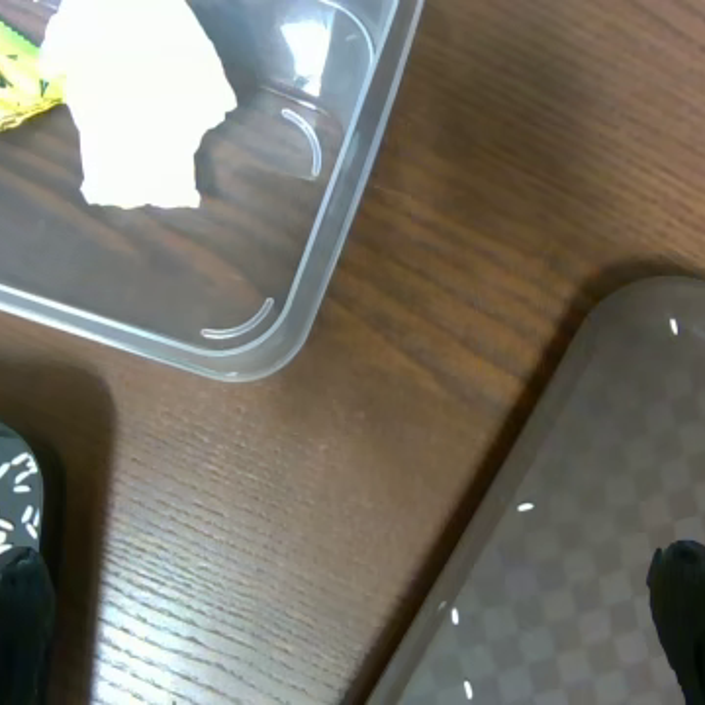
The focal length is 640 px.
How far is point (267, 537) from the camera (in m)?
0.251
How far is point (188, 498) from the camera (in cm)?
24.9
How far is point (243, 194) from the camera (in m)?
0.261
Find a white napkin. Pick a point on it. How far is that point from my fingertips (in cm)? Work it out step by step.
Where the fingertips would meet: pixel (347, 579), depth ≈ 9.5 cm
White napkin: pixel (128, 51), depth ≈ 22.1 cm
Forward = object depth - fingertip depth = 22.1 - 9.5 = 12.6 cm
Right of the fingertips ≈ -7.8 cm
Down from the fingertips ≈ -14.0 cm
Total distance = √(forward² + right² + down²) = √(12.6² + (-7.8)² + (-14.0)²) = 20.4 cm
